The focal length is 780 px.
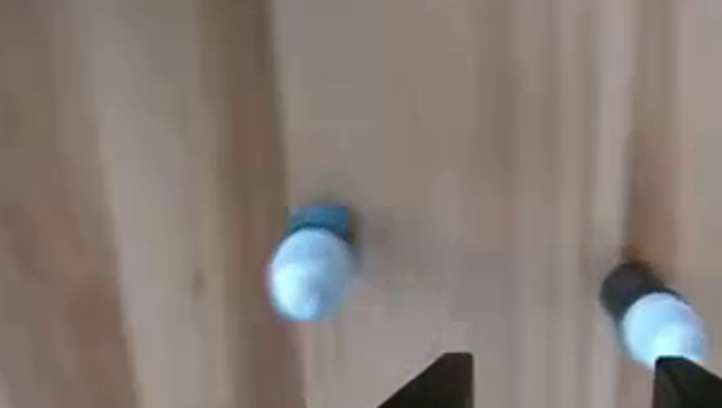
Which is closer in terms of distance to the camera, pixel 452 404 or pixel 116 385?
pixel 452 404

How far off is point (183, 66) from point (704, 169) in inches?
5.32

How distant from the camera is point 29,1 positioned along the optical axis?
199 mm

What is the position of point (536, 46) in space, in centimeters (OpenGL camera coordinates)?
(4.4, 3.9, -19.4)

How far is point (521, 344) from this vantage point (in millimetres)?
212

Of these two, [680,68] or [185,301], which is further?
[185,301]

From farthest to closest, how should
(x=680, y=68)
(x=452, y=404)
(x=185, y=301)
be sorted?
1. (x=185, y=301)
2. (x=680, y=68)
3. (x=452, y=404)

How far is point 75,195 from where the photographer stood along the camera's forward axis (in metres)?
0.21

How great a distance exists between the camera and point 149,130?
0.669ft

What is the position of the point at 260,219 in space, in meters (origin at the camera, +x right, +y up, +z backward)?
(-0.025, -0.004, -0.208)

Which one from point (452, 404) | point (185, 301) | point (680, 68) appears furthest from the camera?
point (185, 301)

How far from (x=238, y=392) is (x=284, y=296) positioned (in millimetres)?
62

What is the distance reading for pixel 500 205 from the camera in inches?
8.01

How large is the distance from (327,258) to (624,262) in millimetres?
86

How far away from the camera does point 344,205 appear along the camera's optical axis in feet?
0.67

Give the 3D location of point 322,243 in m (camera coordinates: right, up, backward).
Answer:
(-0.008, -0.009, -0.176)

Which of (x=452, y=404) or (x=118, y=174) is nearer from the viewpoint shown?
(x=452, y=404)

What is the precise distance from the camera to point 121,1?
0.648 ft

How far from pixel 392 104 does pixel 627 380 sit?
103 mm

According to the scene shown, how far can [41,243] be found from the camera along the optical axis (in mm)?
212

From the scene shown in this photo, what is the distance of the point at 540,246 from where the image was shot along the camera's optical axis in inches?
8.09

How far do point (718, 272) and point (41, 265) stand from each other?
0.588ft

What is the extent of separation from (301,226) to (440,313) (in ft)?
0.15
